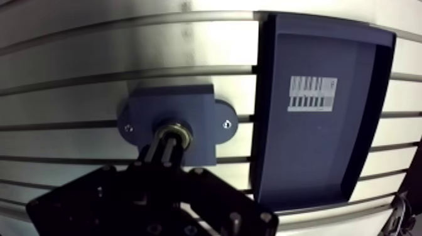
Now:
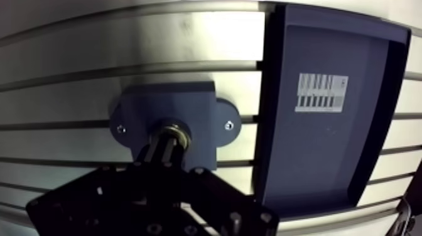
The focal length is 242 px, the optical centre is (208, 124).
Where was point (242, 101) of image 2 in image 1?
[238, 102]
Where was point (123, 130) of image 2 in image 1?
[130, 129]
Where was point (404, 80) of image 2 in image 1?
[391, 81]
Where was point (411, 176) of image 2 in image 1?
[404, 172]
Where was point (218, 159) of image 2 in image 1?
[217, 156]
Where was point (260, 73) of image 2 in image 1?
[255, 76]
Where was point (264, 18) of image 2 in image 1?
[257, 26]
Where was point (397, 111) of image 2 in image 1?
[384, 110]
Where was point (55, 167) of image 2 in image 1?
[65, 165]
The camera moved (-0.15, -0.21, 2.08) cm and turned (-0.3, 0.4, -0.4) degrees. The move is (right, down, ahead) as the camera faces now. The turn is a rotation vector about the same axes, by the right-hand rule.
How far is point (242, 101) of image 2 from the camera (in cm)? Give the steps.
Same point in image 1: (238, 102)
Lens distortion: small
Without the rotation = (238, 102) rotated by (0.3, -0.4, 0.4) degrees = (236, 101)
Shift in x = 236 − 242 = -6 px, too small to triangulate
Depth by eye ≈ 20.8 cm
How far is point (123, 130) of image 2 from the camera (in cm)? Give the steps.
Same point in image 1: (130, 129)
Lens distortion: small
Without the rotation = (130, 129) rotated by (0.3, -0.4, 0.4) degrees = (128, 127)
Shift in x = 128 − 123 = 5 px, too small to triangulate
Depth by eye ≈ 20.9 cm
